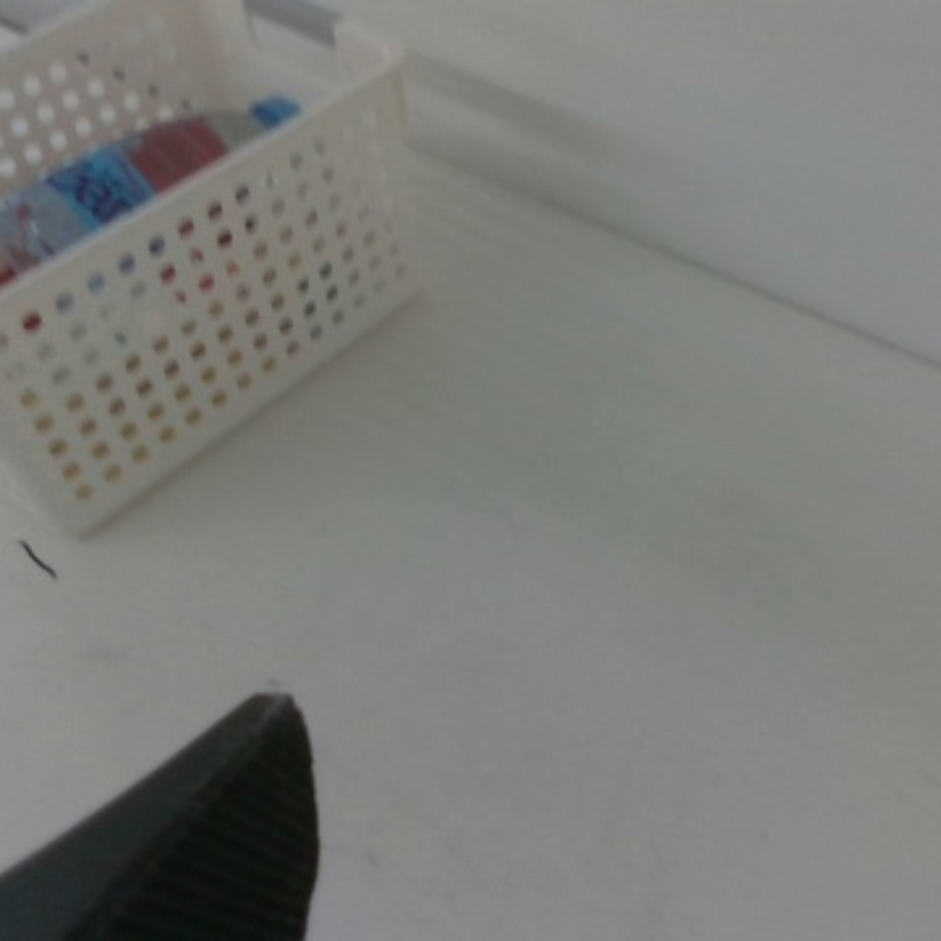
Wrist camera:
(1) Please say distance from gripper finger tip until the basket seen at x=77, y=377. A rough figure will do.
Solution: about 45 centimeters
